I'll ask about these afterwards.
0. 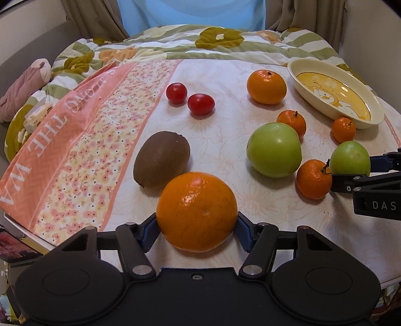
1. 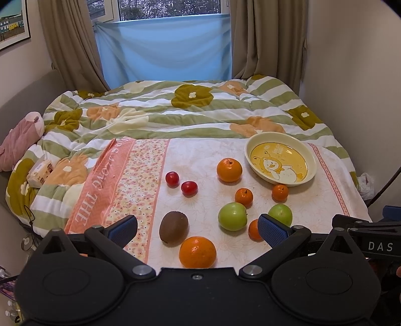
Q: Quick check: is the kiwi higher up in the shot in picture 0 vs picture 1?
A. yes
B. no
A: A
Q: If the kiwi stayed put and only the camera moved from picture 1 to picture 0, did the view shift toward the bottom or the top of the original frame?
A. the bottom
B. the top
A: A
